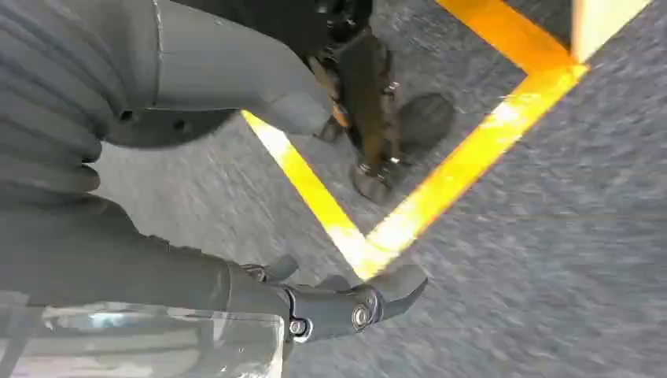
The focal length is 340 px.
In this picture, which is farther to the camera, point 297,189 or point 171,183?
point 171,183

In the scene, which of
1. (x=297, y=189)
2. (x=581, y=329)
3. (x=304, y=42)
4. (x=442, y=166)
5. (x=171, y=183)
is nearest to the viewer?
(x=304, y=42)

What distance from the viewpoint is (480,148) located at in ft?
1.943

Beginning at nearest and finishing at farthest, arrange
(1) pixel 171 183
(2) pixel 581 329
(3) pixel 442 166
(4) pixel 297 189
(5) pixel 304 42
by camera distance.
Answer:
(5) pixel 304 42 < (2) pixel 581 329 < (3) pixel 442 166 < (4) pixel 297 189 < (1) pixel 171 183

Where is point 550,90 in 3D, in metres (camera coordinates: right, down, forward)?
(0.348, -0.162, 0.541)

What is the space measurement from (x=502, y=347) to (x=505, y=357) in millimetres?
15

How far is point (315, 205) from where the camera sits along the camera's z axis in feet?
2.524

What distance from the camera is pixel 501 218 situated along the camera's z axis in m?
0.567

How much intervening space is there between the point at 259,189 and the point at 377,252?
0.354 metres

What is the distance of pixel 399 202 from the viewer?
66.5 centimetres

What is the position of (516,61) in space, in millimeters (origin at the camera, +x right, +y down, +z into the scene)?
(309, -220, 571)

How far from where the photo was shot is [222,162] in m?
0.943

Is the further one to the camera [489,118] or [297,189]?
[297,189]

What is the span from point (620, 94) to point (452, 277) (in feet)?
1.239

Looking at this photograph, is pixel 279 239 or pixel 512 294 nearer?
pixel 512 294

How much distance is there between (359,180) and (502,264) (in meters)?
0.302

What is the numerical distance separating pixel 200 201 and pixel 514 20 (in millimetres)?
859

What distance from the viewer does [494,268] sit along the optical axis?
566 mm

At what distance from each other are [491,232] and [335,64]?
0.400 metres

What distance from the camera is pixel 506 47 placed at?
581mm

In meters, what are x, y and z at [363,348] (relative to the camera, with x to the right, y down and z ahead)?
(0.059, 0.311, 0.671)

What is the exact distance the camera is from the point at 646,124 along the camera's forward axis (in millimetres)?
474

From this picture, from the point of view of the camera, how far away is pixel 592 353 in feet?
1.589
